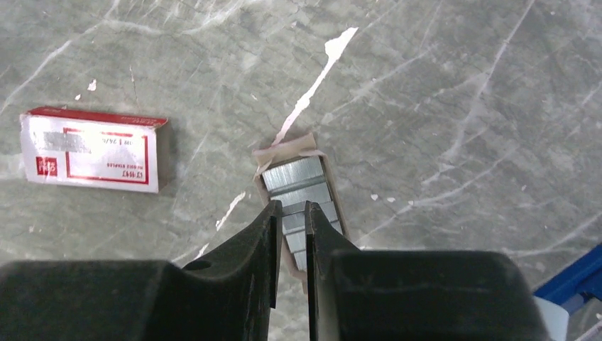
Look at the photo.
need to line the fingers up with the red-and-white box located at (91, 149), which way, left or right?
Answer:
Left.
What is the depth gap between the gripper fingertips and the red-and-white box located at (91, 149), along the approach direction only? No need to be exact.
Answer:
About 1 inch.
